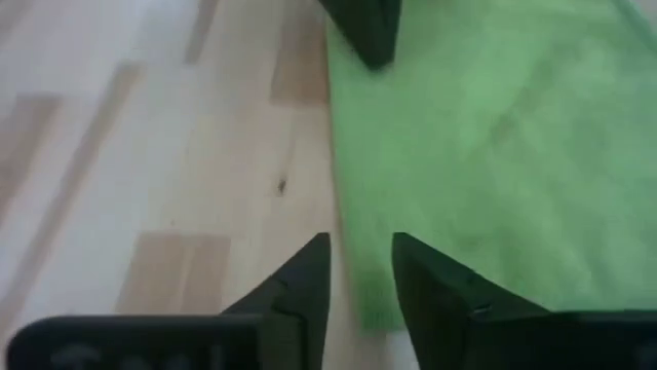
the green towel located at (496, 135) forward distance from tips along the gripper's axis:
6.9 cm
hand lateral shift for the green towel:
7.3 cm right
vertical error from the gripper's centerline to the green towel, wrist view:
2.1 cm up
